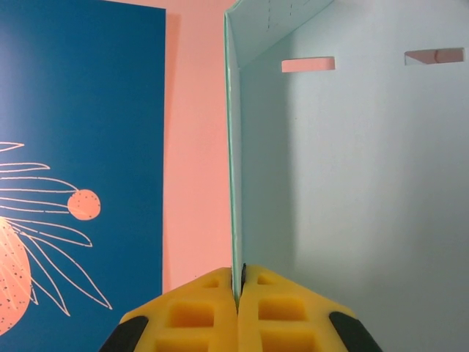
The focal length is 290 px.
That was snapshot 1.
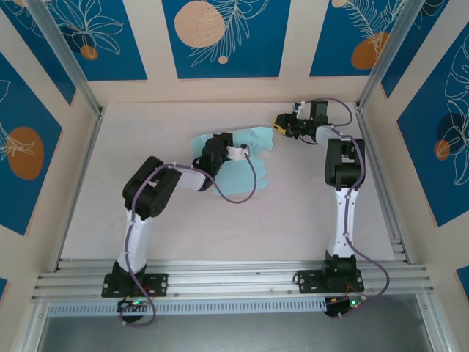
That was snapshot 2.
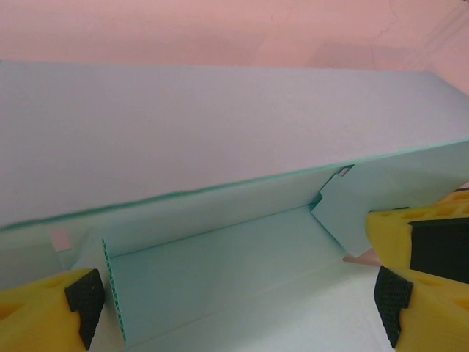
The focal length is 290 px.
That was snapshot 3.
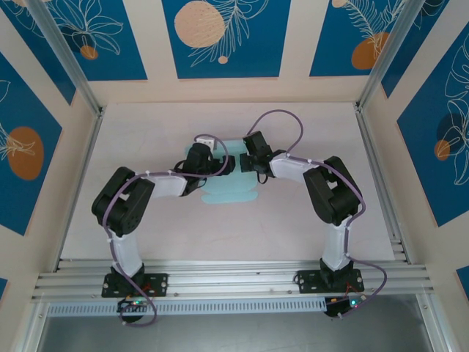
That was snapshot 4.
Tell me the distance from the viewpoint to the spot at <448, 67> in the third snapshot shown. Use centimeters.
The distance between the camera and the spot at <448, 67> in the third snapshot shown comes out to 36.6 cm.
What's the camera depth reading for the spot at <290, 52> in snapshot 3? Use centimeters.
The spot at <290, 52> in snapshot 3 is at a depth of 26.1 cm.
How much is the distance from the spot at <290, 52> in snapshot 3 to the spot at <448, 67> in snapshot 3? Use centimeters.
The estimated distance from the spot at <448, 67> in snapshot 3 to the spot at <290, 52> in snapshot 3 is 24.8 cm.
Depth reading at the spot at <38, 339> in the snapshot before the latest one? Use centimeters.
Relative to the camera, the spot at <38, 339> in the snapshot before the latest one sits at a depth of 6.6 cm.
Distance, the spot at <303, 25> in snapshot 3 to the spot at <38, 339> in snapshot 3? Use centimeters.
The vector from the spot at <303, 25> in snapshot 3 to the spot at <38, 339> in snapshot 3 has a length of 31.3 cm.
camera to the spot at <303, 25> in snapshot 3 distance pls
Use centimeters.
The distance between the lens and the spot at <303, 25> in snapshot 3 is 28.8 cm.
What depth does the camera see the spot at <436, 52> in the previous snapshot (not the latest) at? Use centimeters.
Measured from the camera, the spot at <436, 52> in the previous snapshot (not the latest) is 37.3 cm away.
